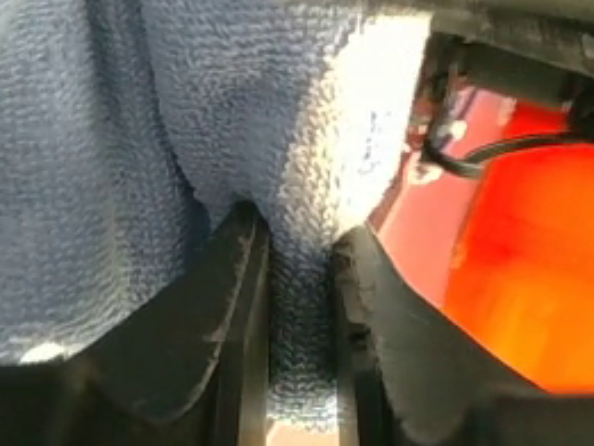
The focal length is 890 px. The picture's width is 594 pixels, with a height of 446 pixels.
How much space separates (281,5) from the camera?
4.94 inches

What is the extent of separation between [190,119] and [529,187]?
67.9cm

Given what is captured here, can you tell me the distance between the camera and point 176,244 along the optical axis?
15.4 cm

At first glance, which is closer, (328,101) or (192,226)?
(328,101)

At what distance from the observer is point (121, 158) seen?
0.15 m

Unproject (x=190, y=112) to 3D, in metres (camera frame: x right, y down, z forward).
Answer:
(-0.017, -0.017, 0.137)

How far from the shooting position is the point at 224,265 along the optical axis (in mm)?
112

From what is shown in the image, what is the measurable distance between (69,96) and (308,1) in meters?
0.04

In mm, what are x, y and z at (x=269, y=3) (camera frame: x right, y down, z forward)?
(-4, -32, 126)

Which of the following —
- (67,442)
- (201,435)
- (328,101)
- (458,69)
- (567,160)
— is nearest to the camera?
(67,442)

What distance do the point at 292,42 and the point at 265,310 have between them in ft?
0.12

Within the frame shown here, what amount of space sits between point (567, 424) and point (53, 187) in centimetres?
12.5

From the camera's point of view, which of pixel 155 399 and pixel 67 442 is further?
pixel 155 399

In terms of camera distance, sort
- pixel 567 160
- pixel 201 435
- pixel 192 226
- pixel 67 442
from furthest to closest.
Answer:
1. pixel 567 160
2. pixel 192 226
3. pixel 201 435
4. pixel 67 442

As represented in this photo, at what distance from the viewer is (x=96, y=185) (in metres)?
0.15

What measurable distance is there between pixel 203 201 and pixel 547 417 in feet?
0.38

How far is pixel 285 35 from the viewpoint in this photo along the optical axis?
0.13m

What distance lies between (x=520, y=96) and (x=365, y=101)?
1.091 feet

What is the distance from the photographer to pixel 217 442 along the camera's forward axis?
7.6 centimetres

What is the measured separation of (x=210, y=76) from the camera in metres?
0.13

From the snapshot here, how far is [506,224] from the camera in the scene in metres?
0.78

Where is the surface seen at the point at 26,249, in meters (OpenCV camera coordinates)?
(-0.045, 0.004, 0.149)
